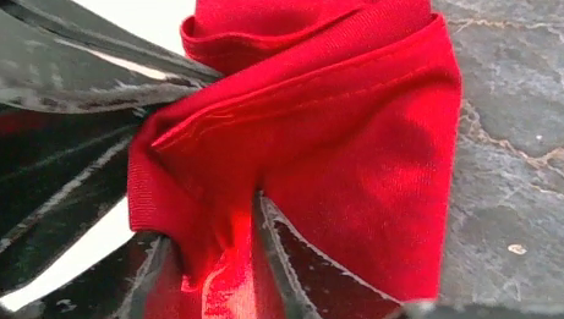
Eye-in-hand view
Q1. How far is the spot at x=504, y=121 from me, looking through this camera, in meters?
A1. Approximately 0.129 meters

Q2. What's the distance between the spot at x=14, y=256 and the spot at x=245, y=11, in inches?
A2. Approximately 3.4 inches

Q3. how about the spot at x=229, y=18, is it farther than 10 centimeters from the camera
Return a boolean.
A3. True

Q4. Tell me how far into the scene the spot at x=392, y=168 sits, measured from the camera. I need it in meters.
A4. Approximately 0.134 meters

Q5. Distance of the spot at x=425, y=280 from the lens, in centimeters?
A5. Approximately 13.8 centimeters

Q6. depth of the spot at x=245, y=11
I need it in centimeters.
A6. Approximately 14.7 centimeters

